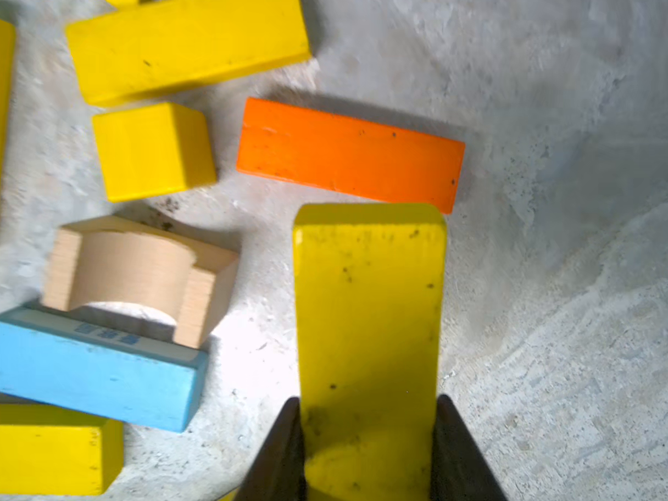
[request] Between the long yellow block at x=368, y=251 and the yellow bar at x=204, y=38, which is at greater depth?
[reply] the yellow bar
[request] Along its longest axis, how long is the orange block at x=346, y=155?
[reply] 8.9 centimeters
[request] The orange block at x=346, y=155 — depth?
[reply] 14.9 centimeters
